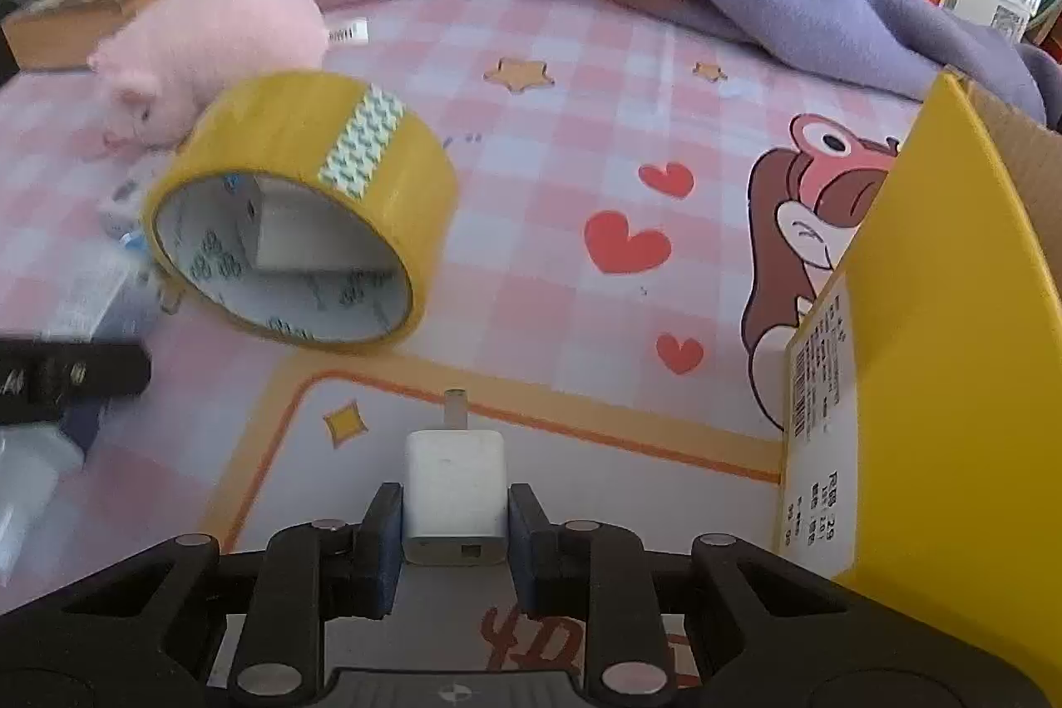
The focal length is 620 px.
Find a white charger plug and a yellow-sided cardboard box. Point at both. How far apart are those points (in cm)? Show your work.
White charger plug: pixel (455, 489), depth ~ 13.2 cm
Yellow-sided cardboard box: pixel (959, 478), depth ~ 8.0 cm
Difference in the image plane ~ 8.8 cm
Depth difference = 13.2 - 8.0 = 5.2 cm
Total distance = sqrt(difference in the image plane**2 + depth difference**2) = sqrt(8.8**2 + 5.2**2) = 10.2 cm
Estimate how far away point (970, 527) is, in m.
0.072
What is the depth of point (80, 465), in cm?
16.9
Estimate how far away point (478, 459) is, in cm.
13.7
